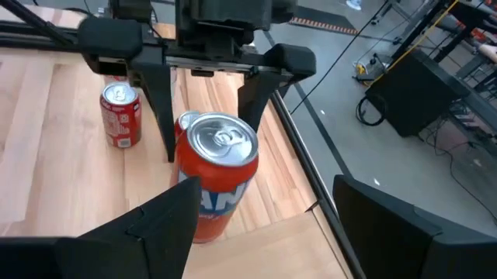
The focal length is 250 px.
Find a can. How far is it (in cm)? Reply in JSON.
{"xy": [119, 97], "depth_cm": 41.3}
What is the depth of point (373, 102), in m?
2.404
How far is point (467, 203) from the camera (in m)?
2.042
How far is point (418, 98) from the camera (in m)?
2.145
